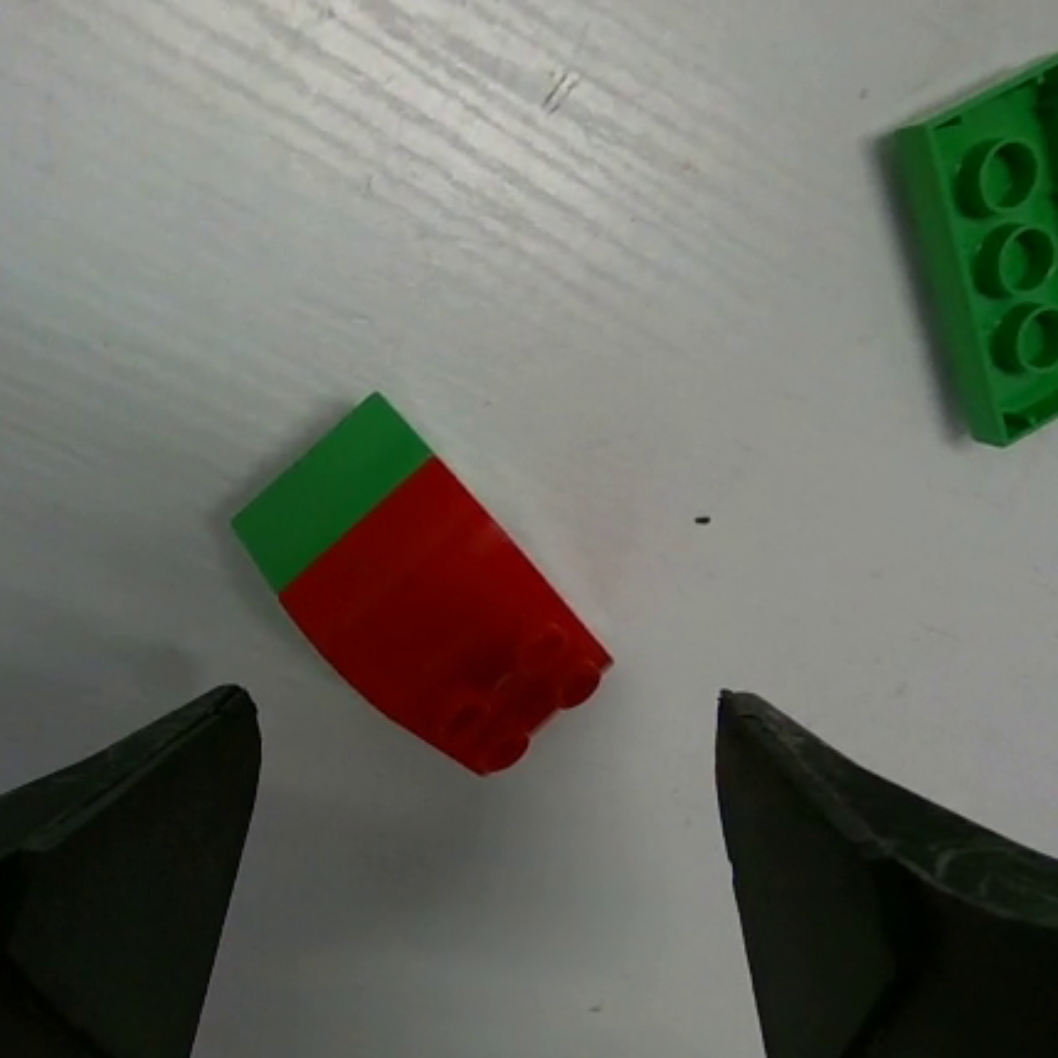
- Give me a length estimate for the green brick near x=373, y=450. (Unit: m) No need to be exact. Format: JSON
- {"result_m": 0.03}
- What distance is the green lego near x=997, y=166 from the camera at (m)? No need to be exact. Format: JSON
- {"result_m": 0.18}
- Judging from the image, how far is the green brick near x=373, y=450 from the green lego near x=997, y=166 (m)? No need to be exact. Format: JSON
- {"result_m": 0.13}
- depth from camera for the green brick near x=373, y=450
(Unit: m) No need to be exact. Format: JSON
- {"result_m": 0.15}
